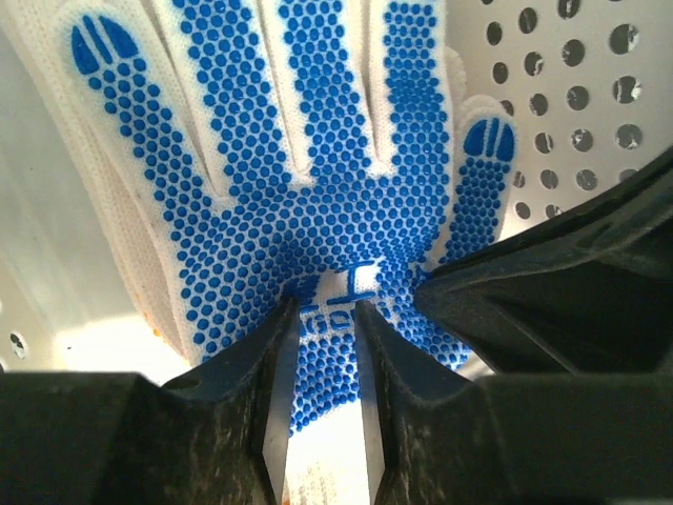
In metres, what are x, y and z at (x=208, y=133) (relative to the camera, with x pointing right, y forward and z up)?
(-0.036, 0.124, 0.037)

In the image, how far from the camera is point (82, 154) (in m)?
0.120

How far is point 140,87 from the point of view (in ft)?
0.376

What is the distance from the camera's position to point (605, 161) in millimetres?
143

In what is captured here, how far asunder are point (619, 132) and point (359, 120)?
8.6cm

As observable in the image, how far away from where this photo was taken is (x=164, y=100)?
0.118 meters

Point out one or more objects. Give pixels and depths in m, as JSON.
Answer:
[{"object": "basket walls", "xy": [568, 63], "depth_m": 0.140}]

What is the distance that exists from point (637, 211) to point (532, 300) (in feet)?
0.146

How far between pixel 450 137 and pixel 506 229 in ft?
0.236

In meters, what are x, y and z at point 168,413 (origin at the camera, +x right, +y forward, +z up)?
(-0.016, 0.041, -0.016)

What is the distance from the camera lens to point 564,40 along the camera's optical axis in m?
0.138

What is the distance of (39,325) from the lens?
0.136 metres

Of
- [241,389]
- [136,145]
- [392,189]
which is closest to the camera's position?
[241,389]

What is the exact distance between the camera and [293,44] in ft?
0.417

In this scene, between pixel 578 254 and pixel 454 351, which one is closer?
pixel 578 254

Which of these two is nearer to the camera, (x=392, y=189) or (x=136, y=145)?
(x=136, y=145)

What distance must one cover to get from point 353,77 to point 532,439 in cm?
12.7

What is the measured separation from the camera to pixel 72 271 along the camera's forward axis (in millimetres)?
140
